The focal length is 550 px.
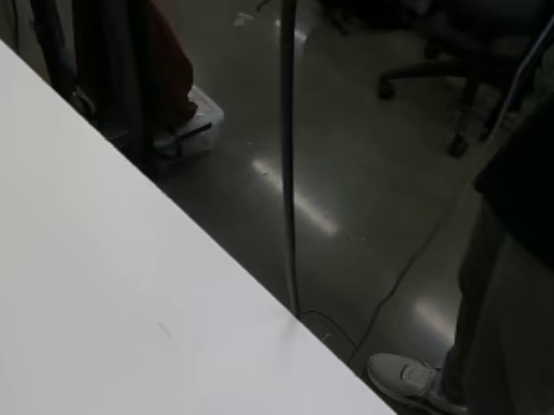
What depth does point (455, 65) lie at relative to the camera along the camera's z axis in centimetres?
173.2

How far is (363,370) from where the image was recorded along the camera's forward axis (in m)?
1.200

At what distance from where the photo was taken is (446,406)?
1122 millimetres

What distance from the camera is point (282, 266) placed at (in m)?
1.368

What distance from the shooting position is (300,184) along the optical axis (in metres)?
1.551

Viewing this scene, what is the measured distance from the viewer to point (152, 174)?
152.7 centimetres
